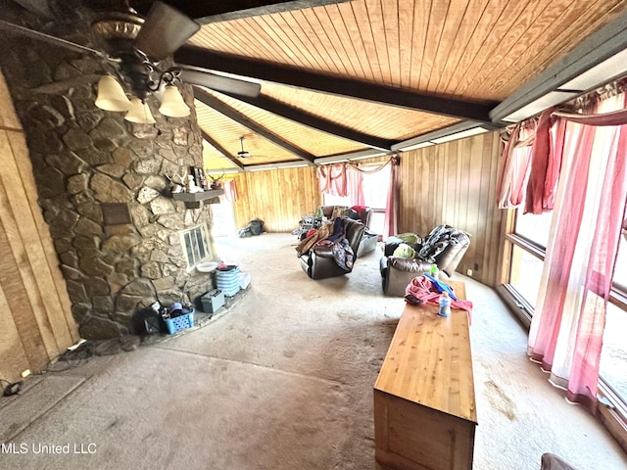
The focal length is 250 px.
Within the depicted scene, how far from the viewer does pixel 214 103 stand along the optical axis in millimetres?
3855

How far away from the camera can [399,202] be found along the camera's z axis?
5.43m

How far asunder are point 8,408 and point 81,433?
0.78 meters

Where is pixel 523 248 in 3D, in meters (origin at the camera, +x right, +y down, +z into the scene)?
(2.36, 0.15, 2.76)

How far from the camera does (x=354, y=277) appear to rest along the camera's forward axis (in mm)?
4141

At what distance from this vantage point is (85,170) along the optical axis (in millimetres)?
2375

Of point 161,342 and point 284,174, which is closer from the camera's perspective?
point 161,342

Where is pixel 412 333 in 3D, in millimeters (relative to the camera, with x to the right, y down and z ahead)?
(738, 731, 1829)

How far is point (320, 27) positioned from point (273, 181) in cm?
651

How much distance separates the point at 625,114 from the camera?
1276 millimetres

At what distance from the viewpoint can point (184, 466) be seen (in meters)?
1.45

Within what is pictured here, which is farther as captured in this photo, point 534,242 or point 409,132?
point 409,132

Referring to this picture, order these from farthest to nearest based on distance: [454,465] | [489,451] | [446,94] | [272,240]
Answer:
[272,240]
[446,94]
[489,451]
[454,465]

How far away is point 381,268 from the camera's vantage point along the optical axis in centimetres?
362

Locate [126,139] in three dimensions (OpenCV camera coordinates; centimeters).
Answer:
(-186, -95, 246)

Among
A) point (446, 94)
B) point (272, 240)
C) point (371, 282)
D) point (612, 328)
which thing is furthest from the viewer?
point (272, 240)

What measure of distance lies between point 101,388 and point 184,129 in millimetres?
2732

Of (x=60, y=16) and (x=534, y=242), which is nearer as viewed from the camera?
(x=60, y=16)

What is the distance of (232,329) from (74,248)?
71.0 inches

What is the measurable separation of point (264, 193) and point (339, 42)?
21.9 ft

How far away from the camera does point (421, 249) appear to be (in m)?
3.67

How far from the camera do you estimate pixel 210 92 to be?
12.0 ft

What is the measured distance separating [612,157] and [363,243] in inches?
149
